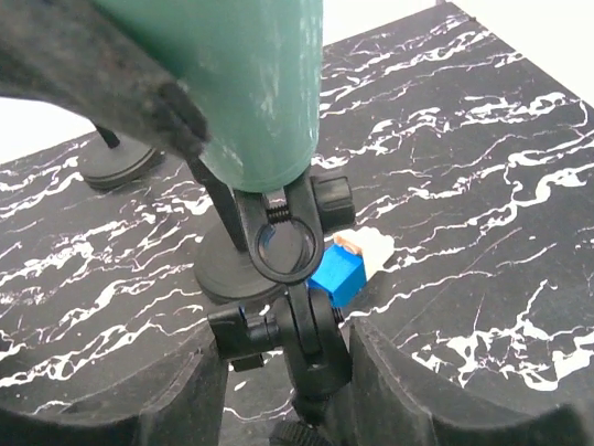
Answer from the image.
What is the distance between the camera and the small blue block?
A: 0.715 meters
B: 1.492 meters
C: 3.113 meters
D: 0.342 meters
D
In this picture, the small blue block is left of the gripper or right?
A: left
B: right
B
